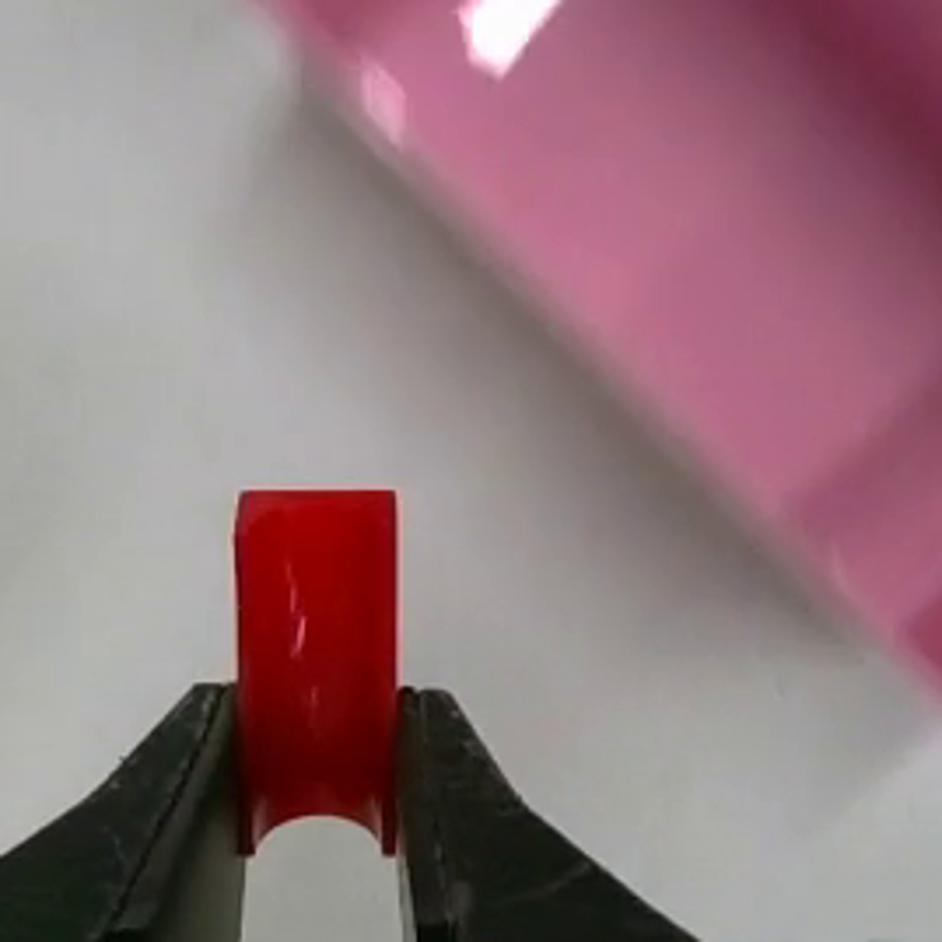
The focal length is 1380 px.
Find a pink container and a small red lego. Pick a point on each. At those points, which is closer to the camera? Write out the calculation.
Pink container: pixel (852, 302), depth ≈ 26.0 cm
Small red lego: pixel (313, 625), depth ≈ 13.8 cm
Comparison: 13.8 < 26.0
Answer: small red lego
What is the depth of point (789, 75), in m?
0.253
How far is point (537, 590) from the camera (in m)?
0.281
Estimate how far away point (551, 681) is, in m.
0.284
